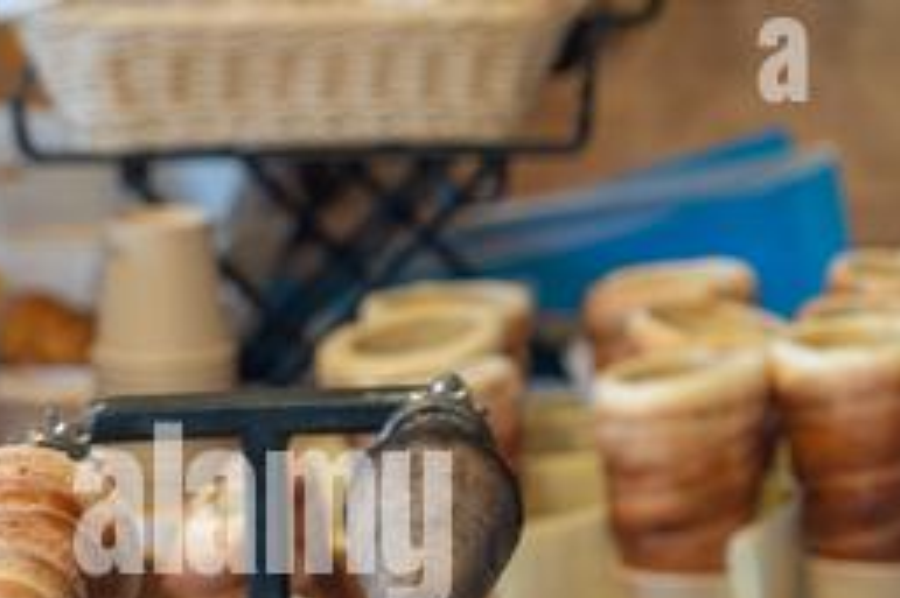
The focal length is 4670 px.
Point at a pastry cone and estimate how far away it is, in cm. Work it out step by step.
Position in the image: (870, 428)
Edge pixels: (863, 316), (873, 561)
Apparent size = sqrt((873 - 863)^2 + (561 - 316)^2) = 245 px
True size: about 13.0 cm
Distance from the camera = focal length * true size / apparent size = 4670 * 13.0 / 245 = 247.8 cm
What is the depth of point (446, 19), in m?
2.71
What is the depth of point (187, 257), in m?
2.83
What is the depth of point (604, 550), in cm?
254.1
